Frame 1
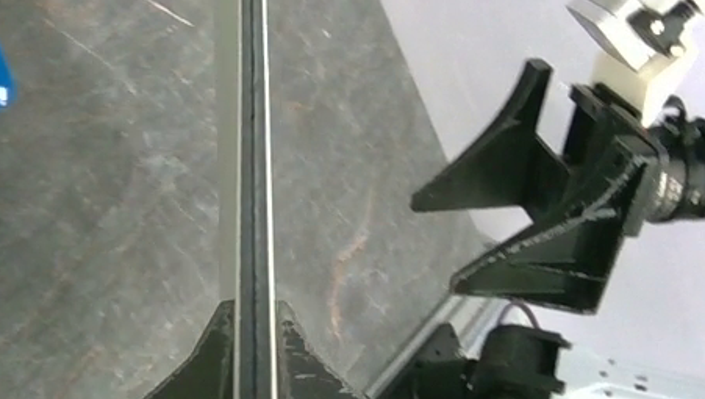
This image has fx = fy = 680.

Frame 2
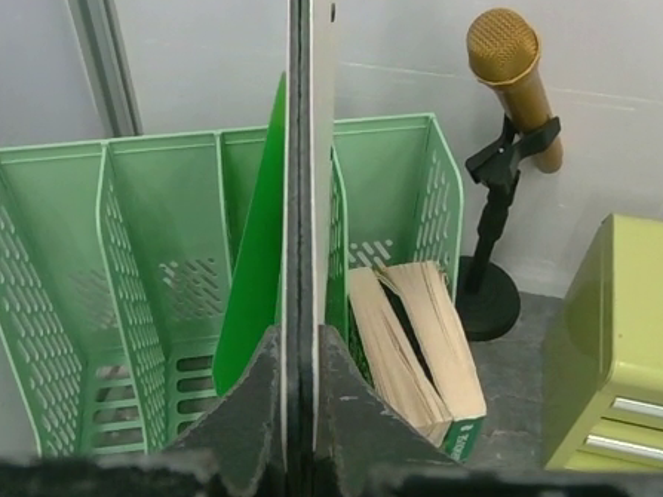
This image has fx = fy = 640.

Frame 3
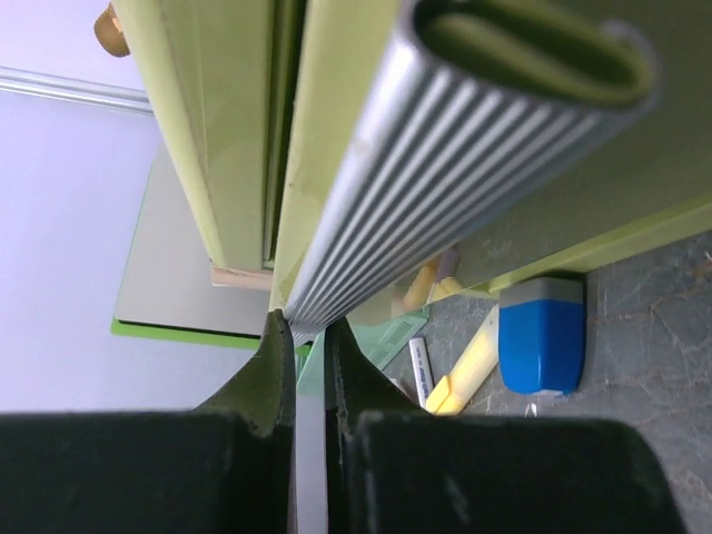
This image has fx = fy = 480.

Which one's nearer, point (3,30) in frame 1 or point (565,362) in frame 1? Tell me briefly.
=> Point (3,30) in frame 1, I think.
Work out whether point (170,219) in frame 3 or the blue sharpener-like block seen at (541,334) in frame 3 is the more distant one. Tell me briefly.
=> Point (170,219) in frame 3.
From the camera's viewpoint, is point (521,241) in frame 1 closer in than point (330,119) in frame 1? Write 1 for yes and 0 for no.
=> 1
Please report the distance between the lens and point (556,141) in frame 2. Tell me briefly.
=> Estimated at 584 millimeters.
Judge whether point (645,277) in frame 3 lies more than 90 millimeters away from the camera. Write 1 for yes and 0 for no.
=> 1
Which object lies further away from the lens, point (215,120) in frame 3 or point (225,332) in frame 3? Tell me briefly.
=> Point (225,332) in frame 3 lies farther out.
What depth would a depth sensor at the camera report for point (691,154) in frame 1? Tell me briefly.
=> Roughly 402 millimeters.
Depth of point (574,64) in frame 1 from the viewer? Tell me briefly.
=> I'd estimate 825 millimeters.
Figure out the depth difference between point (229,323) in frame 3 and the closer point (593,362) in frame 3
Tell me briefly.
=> Roughly 318 millimeters farther from the camera.
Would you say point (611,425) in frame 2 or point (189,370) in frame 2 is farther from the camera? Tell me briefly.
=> It's point (189,370) in frame 2.
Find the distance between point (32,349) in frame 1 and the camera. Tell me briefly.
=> It's 393 millimeters away.
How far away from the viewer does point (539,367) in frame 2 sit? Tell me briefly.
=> Approximately 658 millimeters.
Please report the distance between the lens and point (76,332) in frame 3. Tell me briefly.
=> Somewhere near 743 millimeters.
